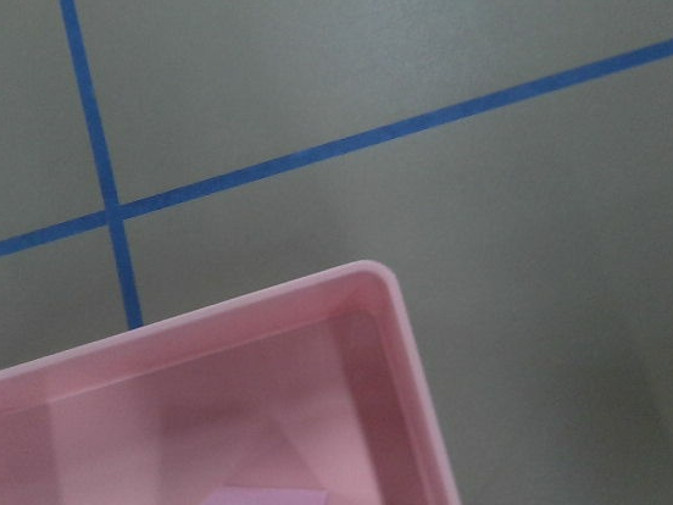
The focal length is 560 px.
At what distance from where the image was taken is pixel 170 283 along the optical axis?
0.351 m

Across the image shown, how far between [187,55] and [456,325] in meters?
0.248

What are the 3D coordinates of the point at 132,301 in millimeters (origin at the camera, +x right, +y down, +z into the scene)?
(-129, 31, 351)

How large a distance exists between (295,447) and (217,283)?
109 millimetres

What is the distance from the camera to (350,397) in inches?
13.05

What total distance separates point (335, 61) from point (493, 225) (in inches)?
5.73

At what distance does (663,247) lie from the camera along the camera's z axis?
13.17 inches

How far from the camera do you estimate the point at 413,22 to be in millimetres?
367

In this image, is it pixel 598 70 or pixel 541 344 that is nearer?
pixel 541 344

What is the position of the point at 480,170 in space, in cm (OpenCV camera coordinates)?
(8.9, -5.1, 34.9)

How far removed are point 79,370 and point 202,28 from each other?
0.236 m

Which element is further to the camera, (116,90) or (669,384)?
(116,90)

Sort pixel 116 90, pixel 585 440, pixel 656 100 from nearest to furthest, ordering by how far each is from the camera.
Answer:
pixel 585 440 → pixel 656 100 → pixel 116 90

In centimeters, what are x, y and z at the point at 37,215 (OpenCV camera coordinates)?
(-19.7, -2.4, 36.4)

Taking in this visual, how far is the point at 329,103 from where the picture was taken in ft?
1.190

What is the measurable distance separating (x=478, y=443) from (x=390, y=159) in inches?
6.97

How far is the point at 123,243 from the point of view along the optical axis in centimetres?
35.8

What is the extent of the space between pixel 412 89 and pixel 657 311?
0.197 m

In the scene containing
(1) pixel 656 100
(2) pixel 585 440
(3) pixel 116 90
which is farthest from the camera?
(3) pixel 116 90

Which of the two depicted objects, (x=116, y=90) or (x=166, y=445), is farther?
(x=116, y=90)

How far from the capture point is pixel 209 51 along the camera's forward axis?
37.5cm

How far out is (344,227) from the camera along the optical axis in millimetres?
349

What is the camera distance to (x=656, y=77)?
0.350 metres
